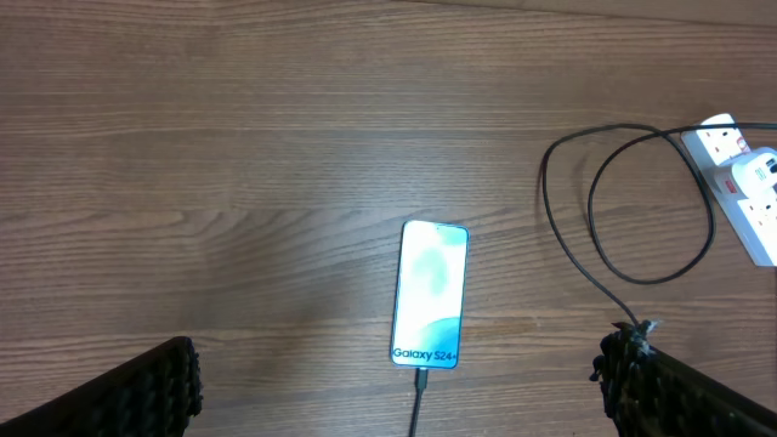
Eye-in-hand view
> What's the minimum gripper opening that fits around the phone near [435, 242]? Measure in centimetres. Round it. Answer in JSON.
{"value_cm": 7}
